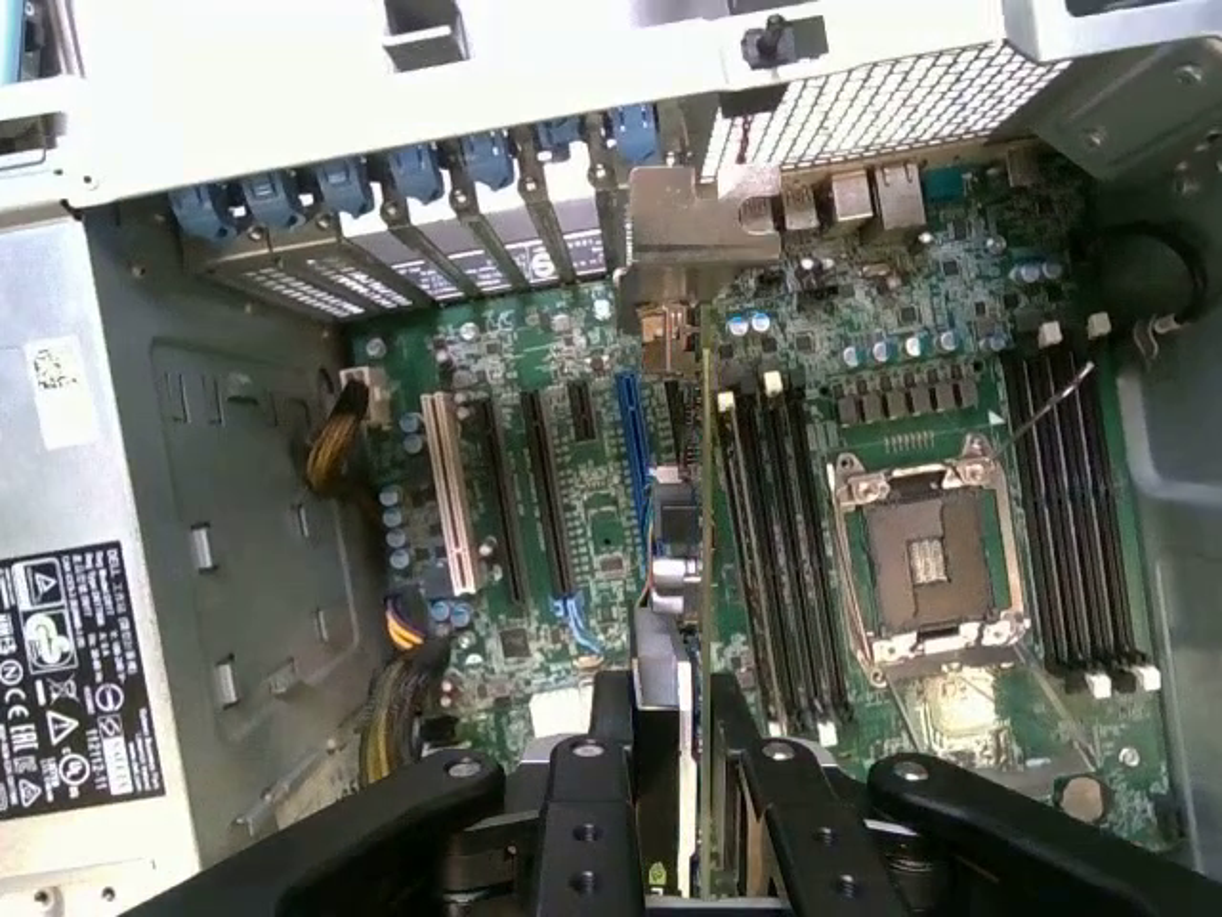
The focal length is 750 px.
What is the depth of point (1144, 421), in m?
0.31
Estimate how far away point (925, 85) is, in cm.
22.3
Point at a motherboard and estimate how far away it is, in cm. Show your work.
Location: (927, 577)
Endpoints: (389, 584), (1130, 496)
Size in the image = √((1130 − 389)² + (584 − 496)²) = 746 px
Real size ≈ 32.4 cm
Distance from the camera = focal length × real size ÷ size in the image = 750 × 32.4 ÷ 746 = 32.6 cm
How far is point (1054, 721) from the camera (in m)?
0.32
